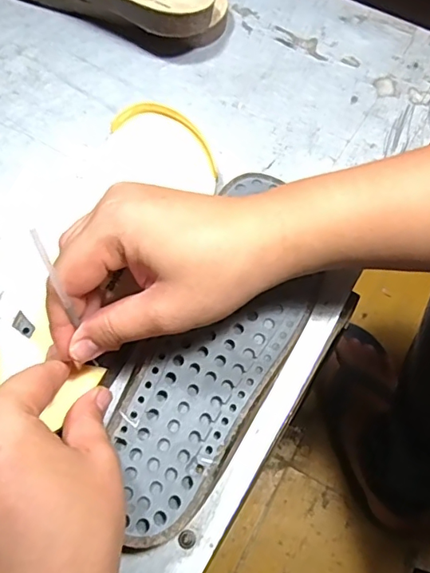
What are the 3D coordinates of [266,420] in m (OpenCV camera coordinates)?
(0.034, 0.090, 0.346)

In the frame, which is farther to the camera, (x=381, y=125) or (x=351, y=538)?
(x=351, y=538)

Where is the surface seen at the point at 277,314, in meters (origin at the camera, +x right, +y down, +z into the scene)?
(0.043, 0.020, 0.357)

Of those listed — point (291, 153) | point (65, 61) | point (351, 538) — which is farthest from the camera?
point (351, 538)

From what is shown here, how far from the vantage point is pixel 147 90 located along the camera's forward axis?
456 millimetres

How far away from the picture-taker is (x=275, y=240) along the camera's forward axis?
28.5 centimetres

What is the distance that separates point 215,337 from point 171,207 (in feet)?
0.344

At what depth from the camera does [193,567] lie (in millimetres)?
314

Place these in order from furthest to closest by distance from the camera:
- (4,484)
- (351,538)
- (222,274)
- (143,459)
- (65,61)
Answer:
(351,538)
(65,61)
(143,459)
(222,274)
(4,484)

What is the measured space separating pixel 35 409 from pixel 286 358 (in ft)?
0.529

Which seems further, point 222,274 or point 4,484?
point 222,274

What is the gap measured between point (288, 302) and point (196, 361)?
0.253ft

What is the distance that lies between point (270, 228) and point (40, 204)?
0.220 meters

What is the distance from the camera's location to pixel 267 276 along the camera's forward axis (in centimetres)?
29.1

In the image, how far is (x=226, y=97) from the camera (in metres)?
0.455

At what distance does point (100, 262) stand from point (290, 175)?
20.1 centimetres

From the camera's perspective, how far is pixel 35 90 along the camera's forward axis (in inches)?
18.36

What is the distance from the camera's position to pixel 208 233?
280mm

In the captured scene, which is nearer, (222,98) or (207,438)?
(207,438)

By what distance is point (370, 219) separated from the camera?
28.3cm

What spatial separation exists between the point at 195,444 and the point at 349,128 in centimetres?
28.9

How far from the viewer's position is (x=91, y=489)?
0.249 metres

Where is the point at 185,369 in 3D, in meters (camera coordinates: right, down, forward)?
(-0.019, 0.054, 0.342)
